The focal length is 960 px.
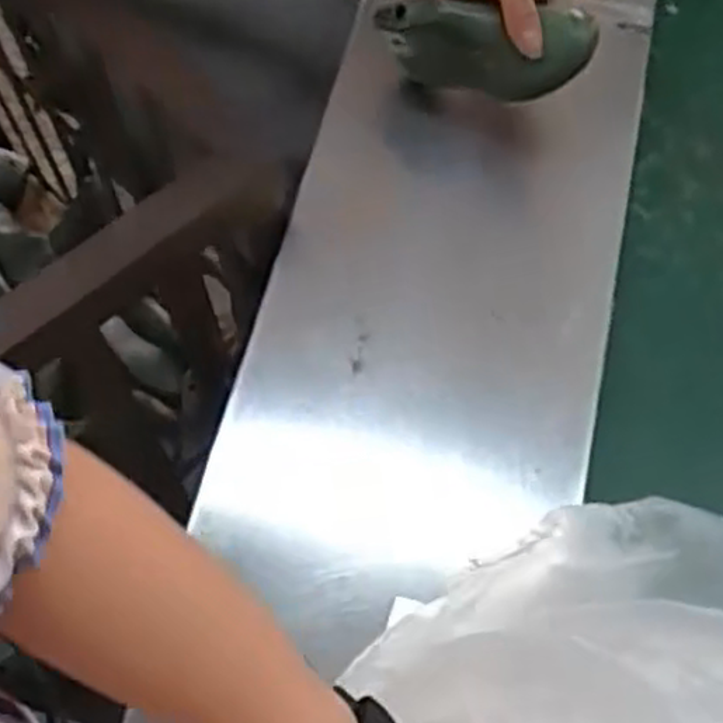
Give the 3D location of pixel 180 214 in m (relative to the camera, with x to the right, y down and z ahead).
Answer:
(-0.119, -0.097, 0.648)

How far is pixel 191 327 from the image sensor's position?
1.235 meters

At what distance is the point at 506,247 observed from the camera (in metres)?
0.725

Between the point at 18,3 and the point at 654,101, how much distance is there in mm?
592

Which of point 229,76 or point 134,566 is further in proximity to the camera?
point 229,76

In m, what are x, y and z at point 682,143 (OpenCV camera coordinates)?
(0.265, -0.179, 0.786)

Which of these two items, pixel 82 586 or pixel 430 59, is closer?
pixel 82 586

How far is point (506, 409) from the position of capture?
2.188 feet

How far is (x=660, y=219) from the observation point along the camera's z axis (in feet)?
2.449

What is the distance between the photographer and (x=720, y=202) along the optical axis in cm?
75.9

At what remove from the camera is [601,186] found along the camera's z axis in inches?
29.09

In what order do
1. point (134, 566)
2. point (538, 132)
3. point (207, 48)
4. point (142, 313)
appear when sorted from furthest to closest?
point (142, 313), point (207, 48), point (538, 132), point (134, 566)

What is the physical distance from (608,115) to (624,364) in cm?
21.8

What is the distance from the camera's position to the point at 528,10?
0.658 m

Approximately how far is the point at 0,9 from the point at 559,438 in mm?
714

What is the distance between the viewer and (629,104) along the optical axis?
0.785m

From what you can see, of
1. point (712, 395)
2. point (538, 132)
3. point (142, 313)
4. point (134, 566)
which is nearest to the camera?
point (134, 566)

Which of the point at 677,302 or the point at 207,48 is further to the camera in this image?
the point at 207,48

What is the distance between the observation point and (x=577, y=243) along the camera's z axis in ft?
2.361

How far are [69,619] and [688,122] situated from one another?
25.74 inches

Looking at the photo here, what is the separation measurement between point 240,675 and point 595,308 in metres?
0.433

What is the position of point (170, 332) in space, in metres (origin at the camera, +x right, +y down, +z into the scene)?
(-0.241, -0.036, 1.238)

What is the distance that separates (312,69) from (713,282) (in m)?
0.415
